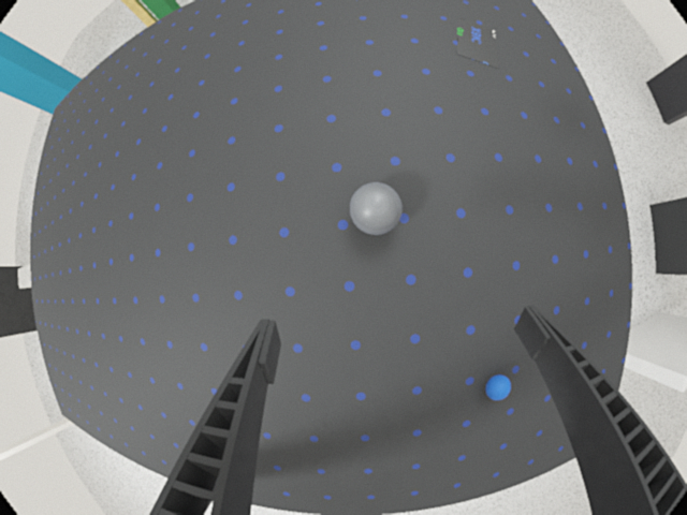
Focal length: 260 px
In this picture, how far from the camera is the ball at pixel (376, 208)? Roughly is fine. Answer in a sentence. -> Along the camera's viewing axis, the ball at pixel (376, 208) is 7 inches out.
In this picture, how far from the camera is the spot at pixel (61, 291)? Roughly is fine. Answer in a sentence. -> Along the camera's viewing axis, the spot at pixel (61, 291) is 11 inches out.
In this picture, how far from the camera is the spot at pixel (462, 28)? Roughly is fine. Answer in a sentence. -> Along the camera's viewing axis, the spot at pixel (462, 28) is 8 inches out.
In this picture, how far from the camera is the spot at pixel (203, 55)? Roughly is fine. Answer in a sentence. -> Along the camera's viewing axis, the spot at pixel (203, 55) is 10 inches out.
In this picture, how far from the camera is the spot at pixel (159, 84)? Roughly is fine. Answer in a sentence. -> Along the camera's viewing axis, the spot at pixel (159, 84) is 10 inches out.
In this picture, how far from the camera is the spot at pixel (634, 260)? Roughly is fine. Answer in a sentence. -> Along the camera's viewing axis, the spot at pixel (634, 260) is 31 inches out.
